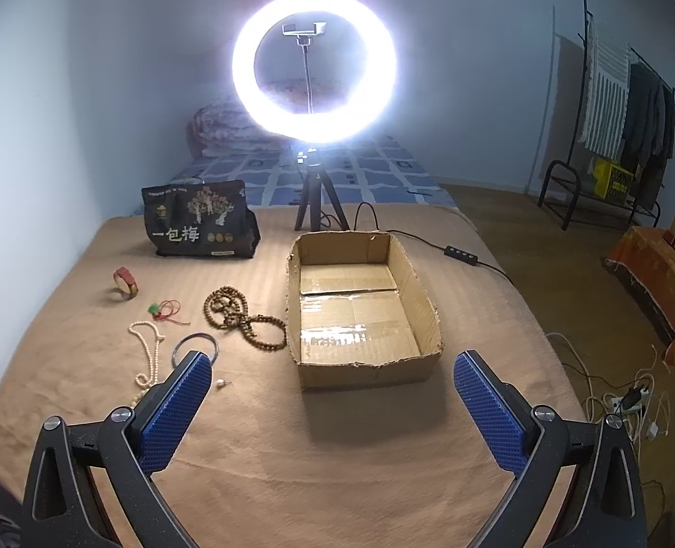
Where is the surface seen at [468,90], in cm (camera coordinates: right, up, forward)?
(82.0, 112.9, 139.1)

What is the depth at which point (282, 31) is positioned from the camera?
323mm

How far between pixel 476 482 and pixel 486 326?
0.790ft

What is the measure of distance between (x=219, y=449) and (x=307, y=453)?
3.78 inches

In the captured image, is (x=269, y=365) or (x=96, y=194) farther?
(x=96, y=194)

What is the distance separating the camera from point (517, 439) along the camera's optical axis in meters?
0.058

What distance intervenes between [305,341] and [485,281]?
343 mm

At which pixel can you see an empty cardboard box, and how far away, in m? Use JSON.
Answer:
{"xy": [362, 304], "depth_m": 0.431}

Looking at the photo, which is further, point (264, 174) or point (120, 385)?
point (264, 174)

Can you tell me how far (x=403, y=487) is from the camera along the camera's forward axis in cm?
22.8

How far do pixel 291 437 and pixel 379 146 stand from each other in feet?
4.355

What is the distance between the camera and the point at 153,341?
35.8cm

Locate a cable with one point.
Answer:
[461,254]

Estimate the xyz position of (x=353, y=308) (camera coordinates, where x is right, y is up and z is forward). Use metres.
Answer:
(0.024, -0.051, 0.424)

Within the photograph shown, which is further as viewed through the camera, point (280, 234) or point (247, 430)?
point (280, 234)

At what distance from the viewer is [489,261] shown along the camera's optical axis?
543mm

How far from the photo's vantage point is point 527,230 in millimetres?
1359

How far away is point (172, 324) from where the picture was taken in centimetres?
38.8

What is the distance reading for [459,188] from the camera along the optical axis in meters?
1.763
